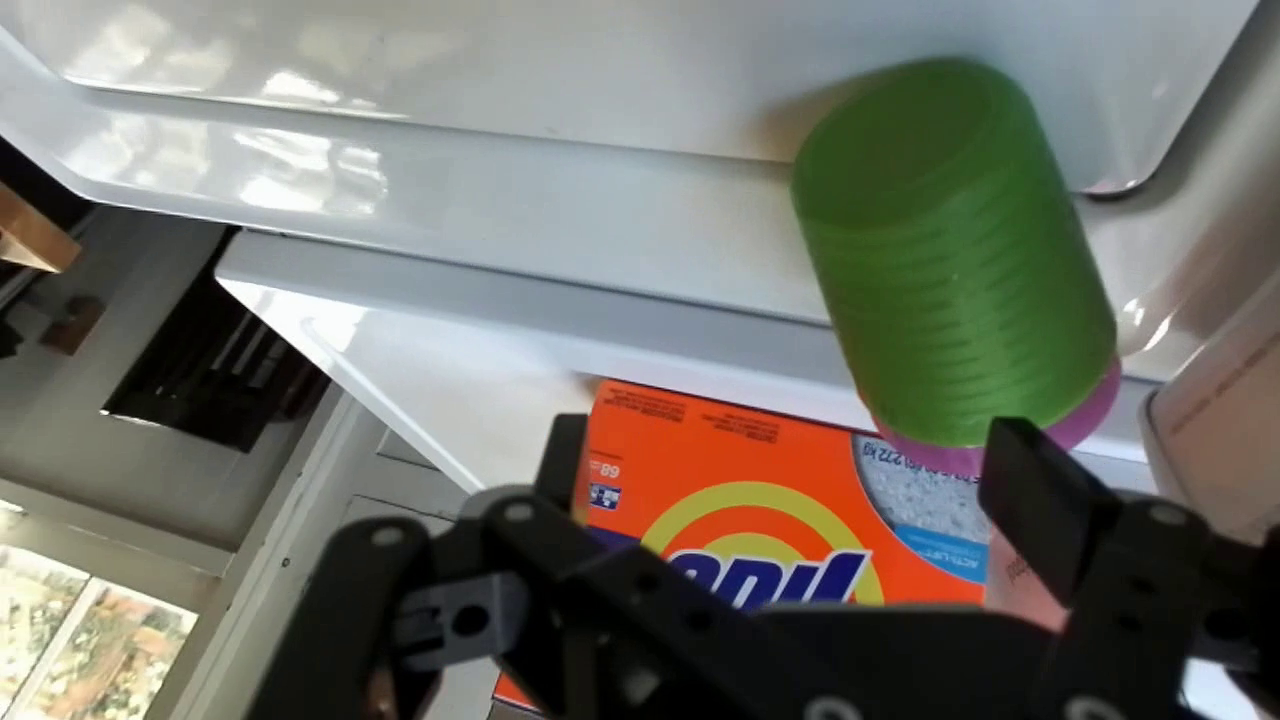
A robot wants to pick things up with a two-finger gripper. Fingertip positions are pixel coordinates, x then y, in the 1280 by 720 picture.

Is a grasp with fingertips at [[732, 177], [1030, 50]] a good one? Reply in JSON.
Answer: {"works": false, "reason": "slips"}

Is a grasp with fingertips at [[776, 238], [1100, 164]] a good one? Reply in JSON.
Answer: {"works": true}

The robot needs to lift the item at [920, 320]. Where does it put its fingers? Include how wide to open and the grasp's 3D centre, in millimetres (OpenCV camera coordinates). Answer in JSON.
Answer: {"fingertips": [[809, 315], [1127, 259]], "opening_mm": 84, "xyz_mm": [79, -19, 195]}

